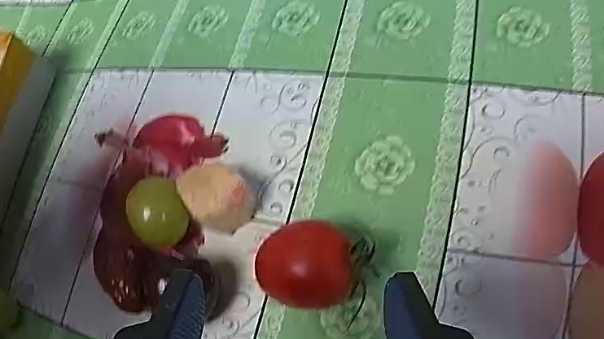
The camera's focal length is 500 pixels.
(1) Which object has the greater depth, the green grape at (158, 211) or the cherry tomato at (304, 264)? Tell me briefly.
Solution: The green grape is deeper.
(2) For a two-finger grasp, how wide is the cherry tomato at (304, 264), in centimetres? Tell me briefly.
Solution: Approximately 3.7 cm.
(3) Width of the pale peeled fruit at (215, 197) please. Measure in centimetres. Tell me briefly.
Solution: That'd be about 2.5 cm.
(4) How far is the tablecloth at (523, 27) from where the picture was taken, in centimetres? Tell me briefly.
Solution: About 19.0 cm from the camera.
